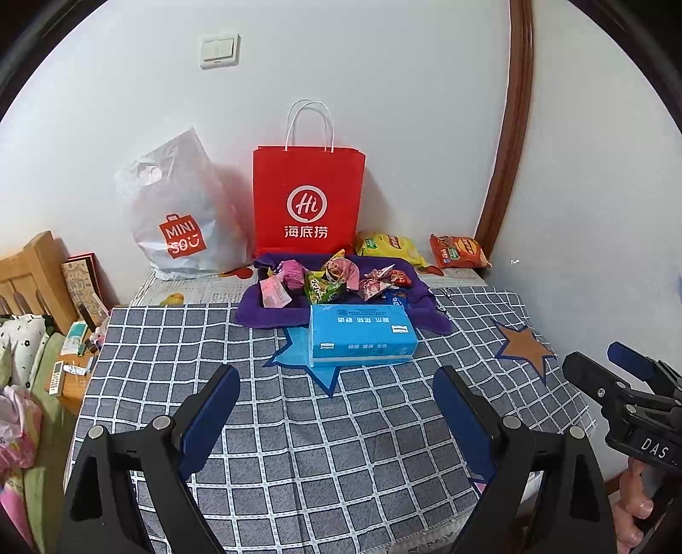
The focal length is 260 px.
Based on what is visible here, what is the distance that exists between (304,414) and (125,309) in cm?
38.7

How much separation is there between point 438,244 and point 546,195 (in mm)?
362

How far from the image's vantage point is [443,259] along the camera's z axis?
675mm

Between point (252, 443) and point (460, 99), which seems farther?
point (460, 99)

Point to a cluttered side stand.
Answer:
(73, 362)

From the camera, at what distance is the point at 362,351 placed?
14.26 inches

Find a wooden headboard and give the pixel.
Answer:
(30, 273)

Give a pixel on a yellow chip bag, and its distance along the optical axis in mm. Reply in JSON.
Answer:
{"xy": [388, 247], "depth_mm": 644}

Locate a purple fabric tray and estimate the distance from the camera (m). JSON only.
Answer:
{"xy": [273, 318], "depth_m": 0.416}

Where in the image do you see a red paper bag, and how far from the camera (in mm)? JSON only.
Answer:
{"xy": [309, 200], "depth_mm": 521}

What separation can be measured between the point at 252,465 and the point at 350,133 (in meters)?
0.658

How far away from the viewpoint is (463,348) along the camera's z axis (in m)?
0.424

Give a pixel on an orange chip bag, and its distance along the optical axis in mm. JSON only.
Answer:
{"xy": [458, 252], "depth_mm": 691}

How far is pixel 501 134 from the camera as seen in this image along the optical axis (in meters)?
0.559

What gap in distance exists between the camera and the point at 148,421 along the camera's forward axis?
0.820 ft

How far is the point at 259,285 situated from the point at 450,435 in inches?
15.63

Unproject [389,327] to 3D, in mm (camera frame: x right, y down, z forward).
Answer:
(77, 47, 376)

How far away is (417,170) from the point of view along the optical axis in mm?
620

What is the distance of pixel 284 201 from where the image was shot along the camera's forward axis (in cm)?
51.3

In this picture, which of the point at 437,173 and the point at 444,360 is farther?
the point at 437,173

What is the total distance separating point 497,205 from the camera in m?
0.671

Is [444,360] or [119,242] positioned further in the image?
[119,242]

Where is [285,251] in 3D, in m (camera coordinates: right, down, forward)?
(-0.115, -0.099, 0.582)
